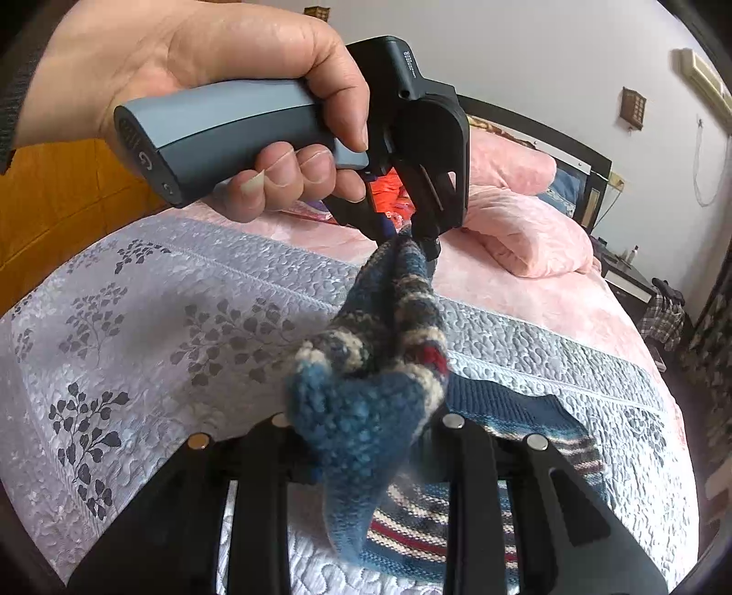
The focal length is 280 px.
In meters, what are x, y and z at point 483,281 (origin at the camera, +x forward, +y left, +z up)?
(0.652, -0.286, 0.045)

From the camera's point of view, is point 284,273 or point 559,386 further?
point 284,273

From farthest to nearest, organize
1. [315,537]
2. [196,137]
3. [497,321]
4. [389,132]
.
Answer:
[497,321] → [315,537] → [389,132] → [196,137]

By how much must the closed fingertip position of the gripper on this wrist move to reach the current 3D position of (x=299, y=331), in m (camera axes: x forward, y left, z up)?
(0.286, 0.103, -0.011)

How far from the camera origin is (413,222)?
0.200 meters

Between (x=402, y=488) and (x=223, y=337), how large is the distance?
31.5cm

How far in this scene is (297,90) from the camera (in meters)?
0.087

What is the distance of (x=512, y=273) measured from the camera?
709mm

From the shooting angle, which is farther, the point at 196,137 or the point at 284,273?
the point at 284,273

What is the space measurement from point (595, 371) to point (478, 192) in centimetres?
60.5

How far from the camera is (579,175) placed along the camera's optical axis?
3.840 feet

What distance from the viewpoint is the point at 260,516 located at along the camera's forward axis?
0.044 meters

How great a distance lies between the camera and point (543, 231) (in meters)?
0.641

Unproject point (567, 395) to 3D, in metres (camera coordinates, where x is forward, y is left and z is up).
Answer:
(0.376, -0.347, -0.166)

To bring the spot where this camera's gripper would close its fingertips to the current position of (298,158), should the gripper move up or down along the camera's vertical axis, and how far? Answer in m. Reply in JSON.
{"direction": "up", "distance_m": 0.091}

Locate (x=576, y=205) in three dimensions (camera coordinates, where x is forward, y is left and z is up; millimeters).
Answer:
(1228, -1210, 545)

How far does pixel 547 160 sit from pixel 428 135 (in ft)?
3.435

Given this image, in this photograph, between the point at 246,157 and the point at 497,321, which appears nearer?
the point at 246,157

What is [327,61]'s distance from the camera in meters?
0.082

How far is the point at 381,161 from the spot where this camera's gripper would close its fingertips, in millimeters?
119

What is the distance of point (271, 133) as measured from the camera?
8.5cm

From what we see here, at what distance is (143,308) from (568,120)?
2008mm

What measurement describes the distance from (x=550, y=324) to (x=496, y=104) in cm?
136.5

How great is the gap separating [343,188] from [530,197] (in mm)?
865

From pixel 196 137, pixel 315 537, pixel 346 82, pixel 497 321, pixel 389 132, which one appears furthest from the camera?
pixel 497 321

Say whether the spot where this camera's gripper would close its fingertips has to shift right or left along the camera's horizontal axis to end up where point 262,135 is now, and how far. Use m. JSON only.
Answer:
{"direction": "left", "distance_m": 0.038}

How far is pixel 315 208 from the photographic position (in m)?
0.641
